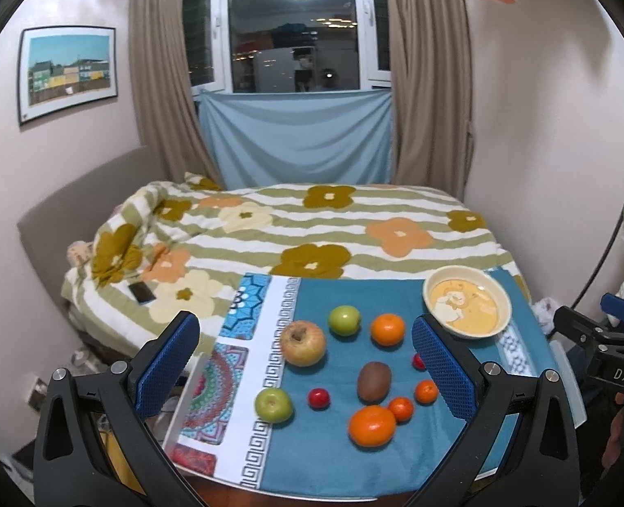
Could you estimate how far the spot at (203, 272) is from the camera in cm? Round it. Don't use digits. eighty-eight centimetres
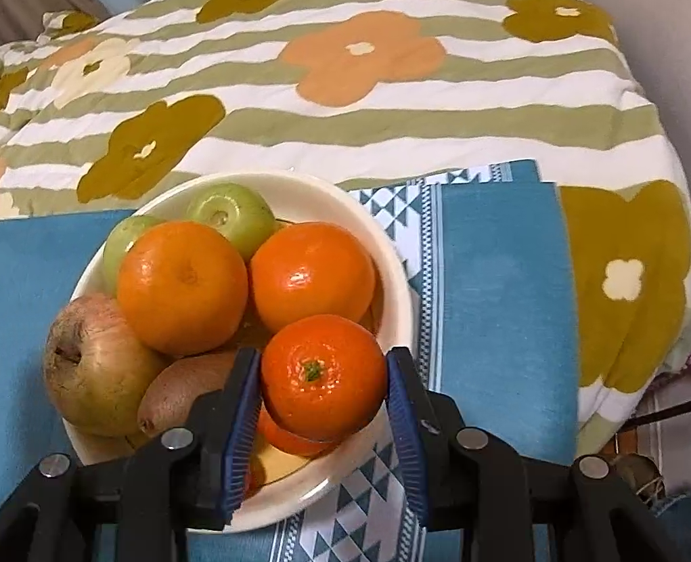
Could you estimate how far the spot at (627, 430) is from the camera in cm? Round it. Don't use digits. seventy-two centimetres
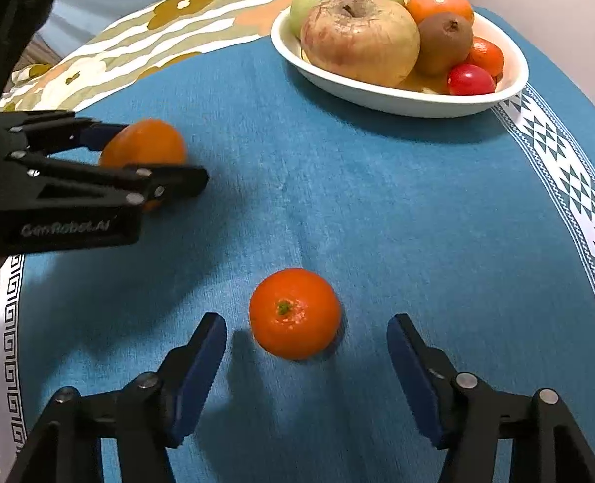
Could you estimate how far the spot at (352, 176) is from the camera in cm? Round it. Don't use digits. sixteen centimetres
